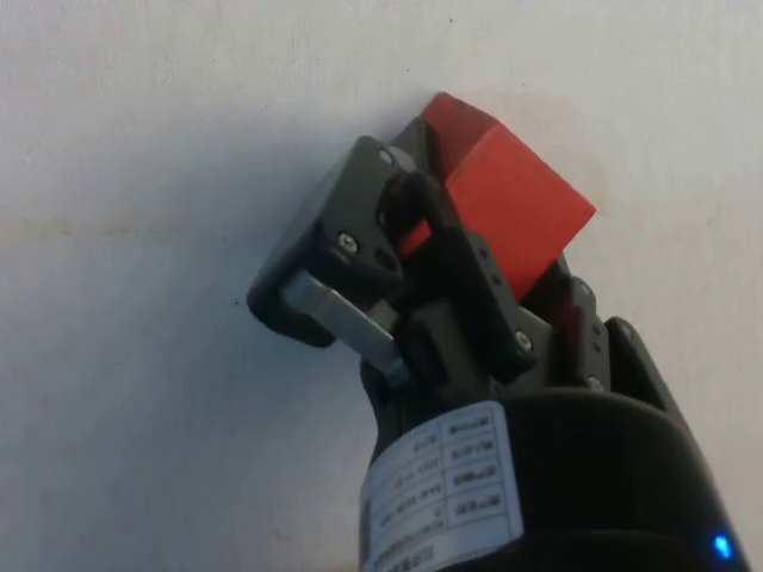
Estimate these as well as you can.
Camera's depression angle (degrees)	63 deg
